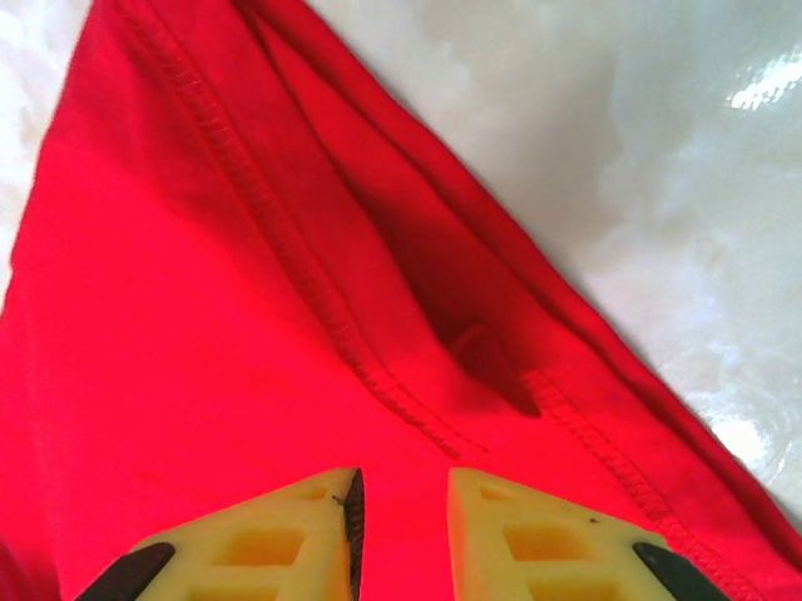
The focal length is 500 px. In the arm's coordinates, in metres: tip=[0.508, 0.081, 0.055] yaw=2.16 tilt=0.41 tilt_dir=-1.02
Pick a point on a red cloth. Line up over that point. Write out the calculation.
Red cloth: at (271, 291)
Spot straight below the gripper: (456, 400)
Gap right in the picture ≈ -0.052 m
Gap up in the picture ≈ 0.020 m
Picture right, in the arm's axes = (cos(yaw), sin(yaw)) = (cos(2.16), sin(2.16)) = (-0.556, 0.831)
Picture up, in the arm's axes = (-sin(yaw), cos(yaw)) = (-0.831, -0.556)
Move = gap right × picture right + gap up × picture up = -0.052 × (-0.556, 0.831) + 0.020 × (-0.831, -0.556) = (0.012, -0.054) m
Target = tip + move = (0.508, 0.081) + (0.012, -0.054) = (0.520, 0.027) m
Distance to move = √(0.012² + (-0.054)²) = 0.055 m
Already lined up (within 0.02 m)? 0.055 ≥ 0.02, so no
